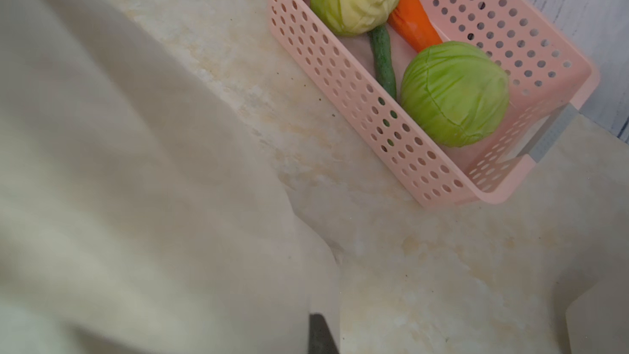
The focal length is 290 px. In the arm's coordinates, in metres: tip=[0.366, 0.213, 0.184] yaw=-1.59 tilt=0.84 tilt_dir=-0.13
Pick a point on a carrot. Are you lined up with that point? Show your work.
Carrot: pixel (407, 19)
Spot straight below the gripper: (296, 321)
Error right in the image ≈ 0.146 m
Error up in the image ≈ 0.274 m
Image right, in the arm's axes = (cos(yaw), sin(yaw)) = (cos(-1.59), sin(-1.59)) = (-0.019, -1.000)
Image up, in the arm's axes = (-sin(yaw), cos(yaw)) = (1.000, -0.019)
Move = error right × image right + error up × image up = 0.146 × (-0.019, -1.000) + 0.274 × (1.000, -0.019) = (0.271, -0.151) m
Target = tip + move = (0.366, 0.213) + (0.271, -0.151) = (0.637, 0.062) m
Length of the move = √(0.271² + (-0.151)²) = 0.310 m
Lined up (within 0.02 m)? 0.310 ≥ 0.02, so no
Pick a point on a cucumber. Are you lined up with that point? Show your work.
Cucumber: pixel (379, 36)
Spot straight below the gripper: (296, 321)
Error right in the image ≈ 0.109 m
Error up in the image ≈ 0.247 m
Image right, in the arm's axes = (cos(yaw), sin(yaw)) = (cos(-1.59), sin(-1.59)) = (-0.019, -1.000)
Image up, in the arm's axes = (-sin(yaw), cos(yaw)) = (1.000, -0.019)
Move = error right × image right + error up × image up = 0.109 × (-0.019, -1.000) + 0.247 × (1.000, -0.019) = (0.245, -0.114) m
Target = tip + move = (0.366, 0.213) + (0.245, -0.114) = (0.611, 0.099) m
Length of the move = √(0.245² + (-0.114)²) = 0.270 m
Lined up (within 0.02 m)? 0.270 ≥ 0.02, so no
